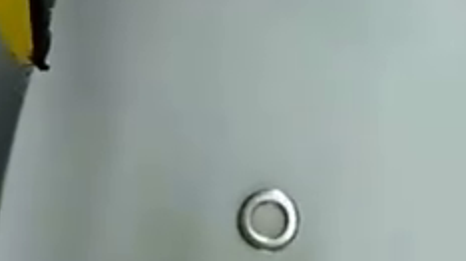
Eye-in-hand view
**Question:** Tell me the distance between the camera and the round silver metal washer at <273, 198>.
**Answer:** about 13.3 centimetres

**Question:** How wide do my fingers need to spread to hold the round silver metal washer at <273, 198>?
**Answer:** about 1.9 centimetres

